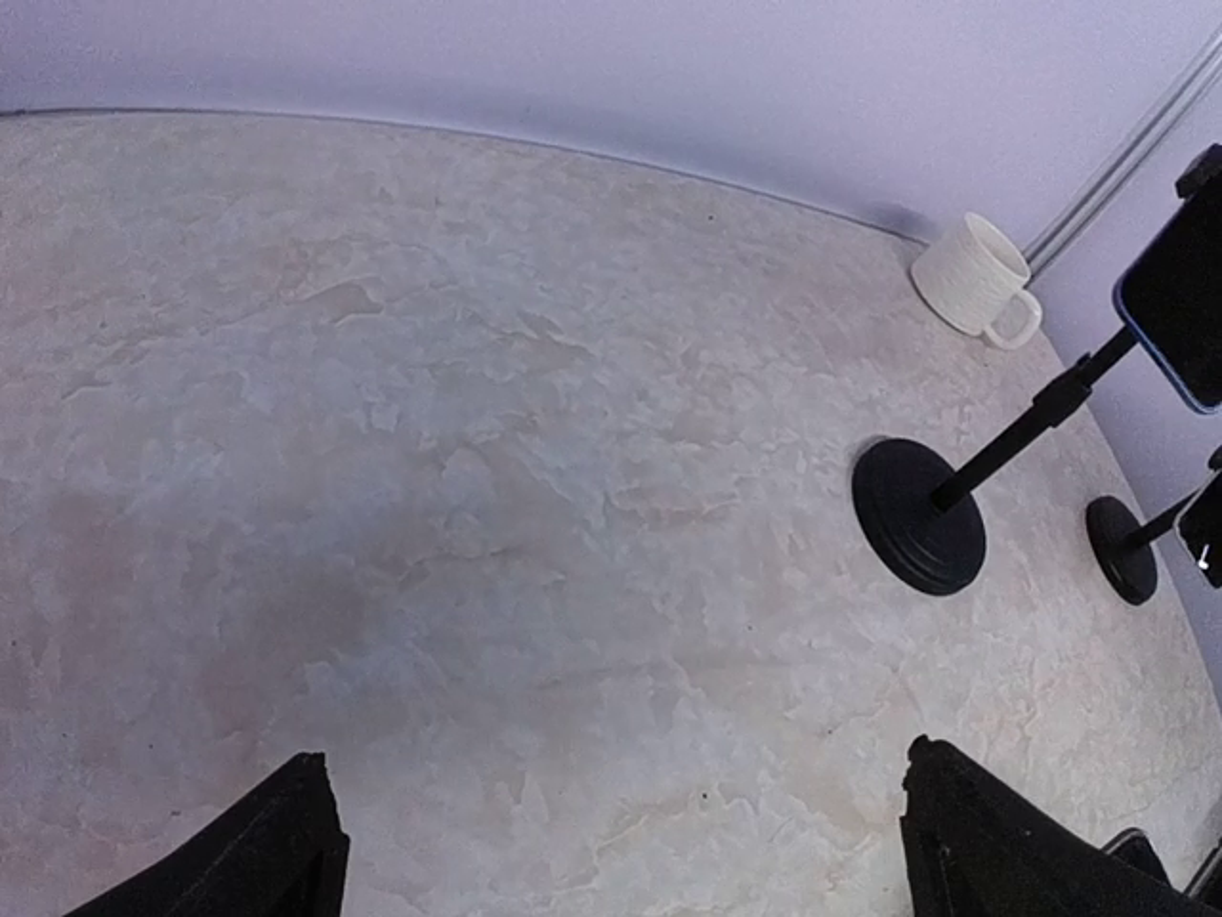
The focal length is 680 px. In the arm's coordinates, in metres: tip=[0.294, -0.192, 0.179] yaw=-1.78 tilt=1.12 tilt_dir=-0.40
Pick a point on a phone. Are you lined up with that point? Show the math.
Phone: pixel (1169, 297)
Spot straight below the gripper: (453, 844)
Gap right in the image ≈ 0.220 m
Gap up in the image ≈ 0.156 m
Image right, in the arm's axes = (cos(yaw), sin(yaw)) = (cos(-1.78), sin(-1.78)) = (-0.208, -0.978)
Image up, in the arm's axes = (-sin(yaw), cos(yaw)) = (0.978, -0.208)
Move = gap right × image right + gap up × image up = 0.220 × (-0.208, -0.978) + 0.156 × (0.978, -0.208) = (0.107, -0.248) m
Target = tip + move = (0.294, -0.192) + (0.107, -0.248) = (0.401, -0.440) m
Length of the move = √(0.107² + (-0.248)²) = 0.270 m
Lined up (within 0.02 m)? 0.270 ≥ 0.02, so no
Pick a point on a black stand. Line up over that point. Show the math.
Black stand: pixel (919, 514)
Spot straight below the gripper: (453, 844)
Gap right in the image ≈ 0.264 m
Gap up in the image ≈ 0.187 m
Image right, in the arm's axes = (cos(yaw), sin(yaw)) = (cos(-1.78), sin(-1.78)) = (-0.208, -0.978)
Image up, in the arm's axes = (-sin(yaw), cos(yaw)) = (0.978, -0.208)
Move = gap right × image right + gap up × image up = 0.264 × (-0.208, -0.978) + 0.187 × (0.978, -0.208) = (0.128, -0.297) m
Target = tip + move = (0.294, -0.192) + (0.128, -0.297) = (0.422, -0.489) m
Length of the move = √(0.128² + (-0.297)²) = 0.323 m
Lined up to begin with (within 0.02 m)? 0.323 ≥ 0.02, so no
